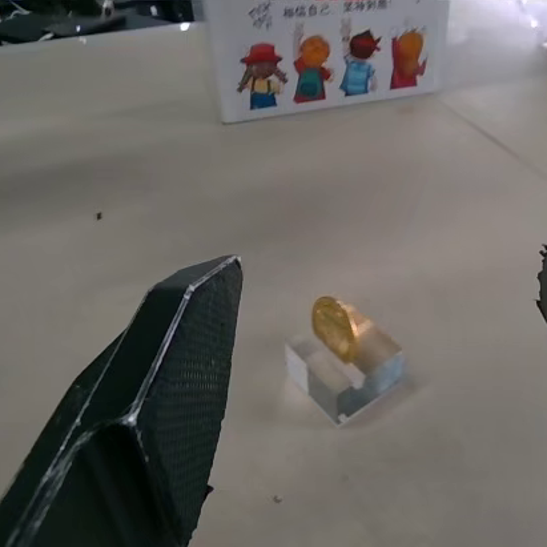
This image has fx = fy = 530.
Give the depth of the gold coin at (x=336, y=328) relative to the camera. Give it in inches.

About 6.5 in

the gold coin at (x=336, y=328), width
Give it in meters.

About 0.014 m

